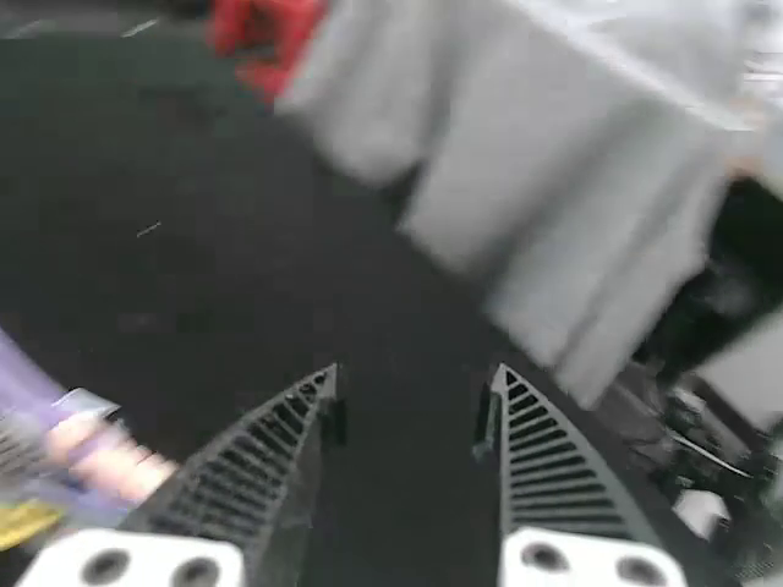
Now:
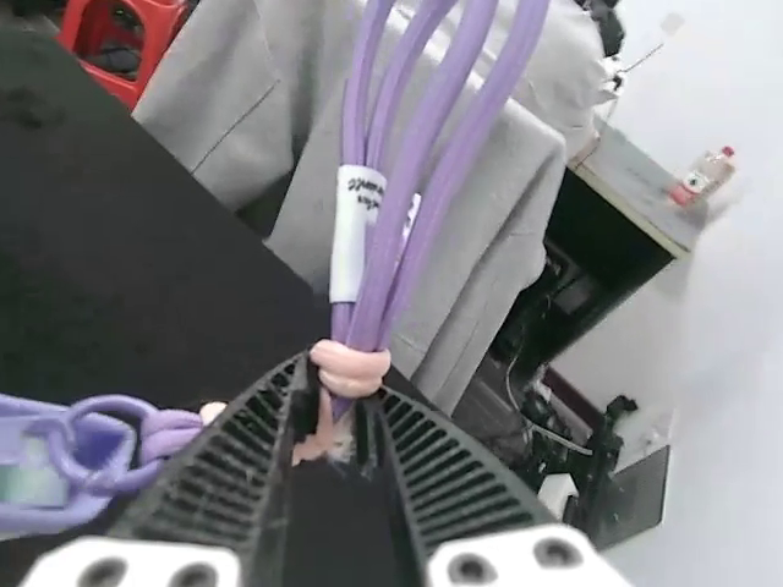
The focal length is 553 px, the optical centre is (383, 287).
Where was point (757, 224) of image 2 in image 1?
out of view
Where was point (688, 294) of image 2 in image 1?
out of view
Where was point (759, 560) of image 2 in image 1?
out of view
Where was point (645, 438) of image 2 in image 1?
out of view
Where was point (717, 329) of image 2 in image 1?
out of view
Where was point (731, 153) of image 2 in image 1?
out of view
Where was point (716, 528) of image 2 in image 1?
out of view
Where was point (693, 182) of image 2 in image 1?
out of view
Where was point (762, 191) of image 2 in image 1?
out of view
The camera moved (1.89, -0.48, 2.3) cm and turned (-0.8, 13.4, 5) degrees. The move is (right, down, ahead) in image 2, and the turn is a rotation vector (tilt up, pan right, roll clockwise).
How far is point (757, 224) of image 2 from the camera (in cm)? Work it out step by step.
Same point in image 1: out of view, so can't triangulate
Estimated depth: about 144.9 cm
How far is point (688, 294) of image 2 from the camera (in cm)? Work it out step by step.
Same point in image 1: out of view, so can't triangulate
Estimated depth: about 162.3 cm
